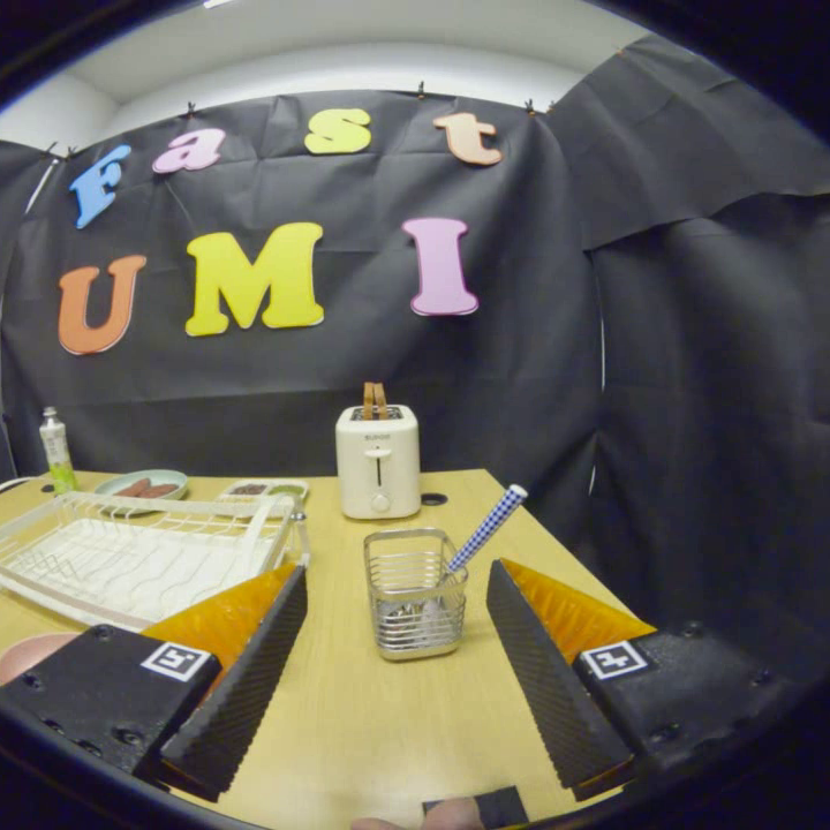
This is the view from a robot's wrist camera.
Checking: how far is the basket at <413, 594> from the white toaster at <377, 461>? Round it. Tell me briefly.
roughly 12 inches

what is distance of the white toaster at <377, 461> to the camera
Round it. Tell me briefly.
Looks like 20 inches.

I'd like to know the width of the white toaster at <377, 461>. Round it. Tell me briefly.
Maybe 5 inches.

the depth at the basket at <413, 594>? Round it. Tell me briefly.
Close to 9 inches.

